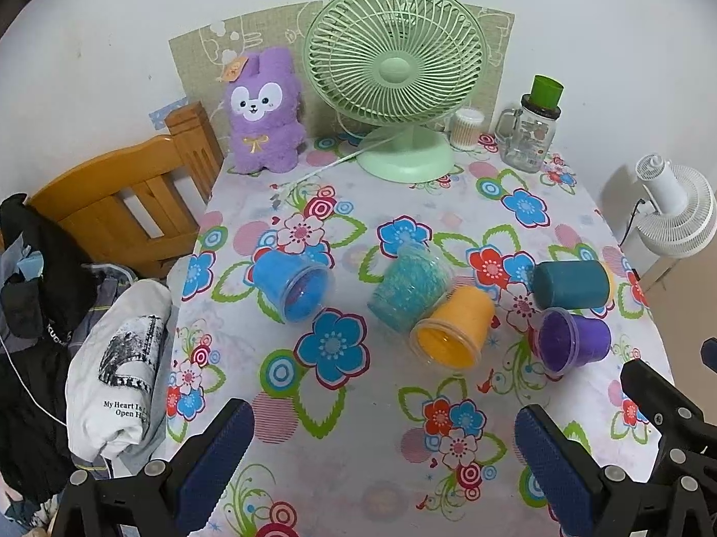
In the camera's frame, moving the green lid @ (546, 94) to where the purple plush toy @ (264, 99) is takes 17.9 inches left, 0.6 inches down and 0.8 inches forward.
Vertical direction in the photo, the purple plush toy to the blue cup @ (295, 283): down.
direction to move the green fan to reach the green lid, left or right: right
In this photo, the way the blue cup must go, left or right, to reach the green lid is right.
In terms of distance from the viewer, the green lid is, compared with the green fan, farther.
